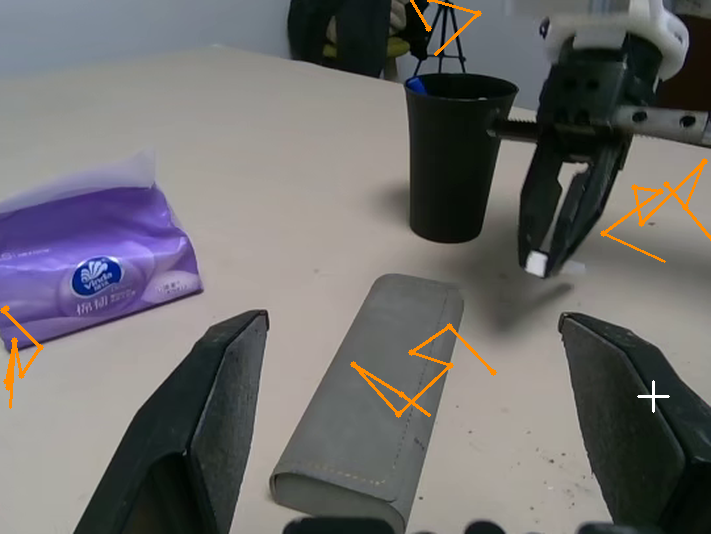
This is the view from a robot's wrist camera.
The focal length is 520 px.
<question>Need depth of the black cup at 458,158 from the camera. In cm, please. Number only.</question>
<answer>36.4</answer>
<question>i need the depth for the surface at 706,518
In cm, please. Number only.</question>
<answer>7.1</answer>
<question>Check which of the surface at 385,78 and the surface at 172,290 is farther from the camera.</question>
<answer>surface at 385,78</answer>
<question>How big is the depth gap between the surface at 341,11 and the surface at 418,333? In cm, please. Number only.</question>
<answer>130.3</answer>
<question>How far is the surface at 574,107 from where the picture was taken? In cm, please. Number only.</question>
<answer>26.6</answer>
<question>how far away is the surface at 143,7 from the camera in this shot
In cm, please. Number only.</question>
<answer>136.9</answer>
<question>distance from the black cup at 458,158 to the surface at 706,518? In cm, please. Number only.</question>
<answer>31.4</answer>
